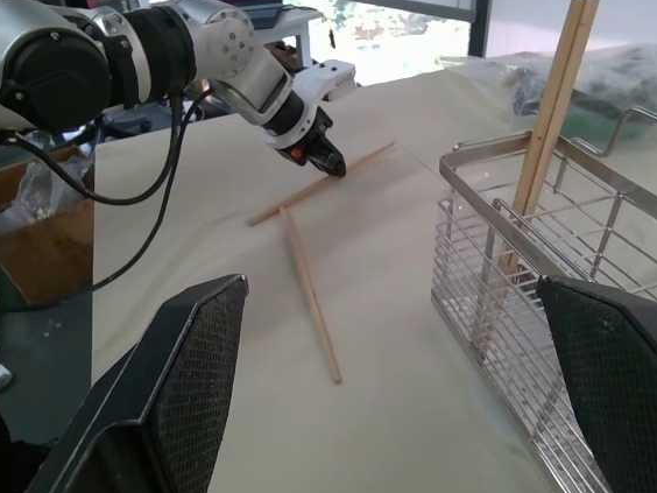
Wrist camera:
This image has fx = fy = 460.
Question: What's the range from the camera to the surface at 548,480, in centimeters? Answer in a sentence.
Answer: The distance between the lens and the surface at 548,480 is 26.4 cm.

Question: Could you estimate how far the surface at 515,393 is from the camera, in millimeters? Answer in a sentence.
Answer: The surface at 515,393 lies at roughly 303 mm from the camera.

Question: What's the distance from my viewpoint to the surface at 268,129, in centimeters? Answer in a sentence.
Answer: From the lens, the surface at 268,129 is about 46.5 cm away.

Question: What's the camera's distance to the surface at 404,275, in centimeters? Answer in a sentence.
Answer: From the viewpoint of this photo, the surface at 404,275 is 41.0 cm away.

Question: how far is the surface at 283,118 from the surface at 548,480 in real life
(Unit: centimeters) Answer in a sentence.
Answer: The segment joining the surface at 548,480 and the surface at 283,118 has a length of 36.9 cm.

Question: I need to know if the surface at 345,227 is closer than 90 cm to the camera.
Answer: Yes.

